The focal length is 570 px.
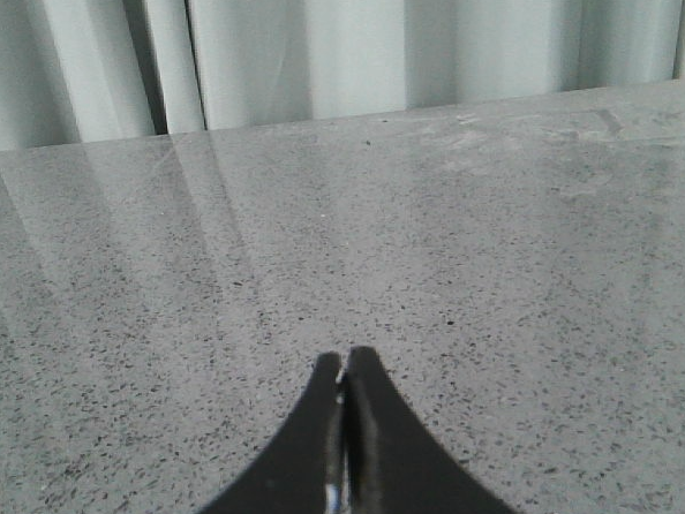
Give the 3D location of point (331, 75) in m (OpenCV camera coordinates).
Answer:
(-0.012, -0.205, 0.635)

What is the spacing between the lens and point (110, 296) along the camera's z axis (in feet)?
1.084

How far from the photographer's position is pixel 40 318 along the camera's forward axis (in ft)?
1.042

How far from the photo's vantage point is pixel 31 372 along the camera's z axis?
10.78 inches

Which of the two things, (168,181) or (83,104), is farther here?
(83,104)

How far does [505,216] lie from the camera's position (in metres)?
0.369

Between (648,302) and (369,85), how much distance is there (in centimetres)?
43.9

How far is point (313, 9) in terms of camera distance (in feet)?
1.978

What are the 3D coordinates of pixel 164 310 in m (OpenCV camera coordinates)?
(-0.096, 0.029, 0.310)

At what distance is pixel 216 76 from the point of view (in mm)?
619

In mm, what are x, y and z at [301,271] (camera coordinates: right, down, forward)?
(-24, 8, 333)

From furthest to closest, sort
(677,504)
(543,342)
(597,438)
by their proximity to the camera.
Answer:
(543,342) > (597,438) > (677,504)

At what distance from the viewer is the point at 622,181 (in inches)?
15.64

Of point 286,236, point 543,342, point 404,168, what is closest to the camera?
point 543,342

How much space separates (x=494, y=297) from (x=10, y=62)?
2.021 ft

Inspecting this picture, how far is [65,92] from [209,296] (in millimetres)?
473

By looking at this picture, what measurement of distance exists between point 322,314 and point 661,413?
0.501 ft

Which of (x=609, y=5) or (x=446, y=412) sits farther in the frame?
(x=609, y=5)

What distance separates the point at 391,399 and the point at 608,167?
1.280ft

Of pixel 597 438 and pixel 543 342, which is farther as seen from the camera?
pixel 543 342

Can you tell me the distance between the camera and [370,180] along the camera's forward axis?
45.3 cm

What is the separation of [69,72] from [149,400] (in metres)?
0.515

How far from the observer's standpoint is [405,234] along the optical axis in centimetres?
36.1
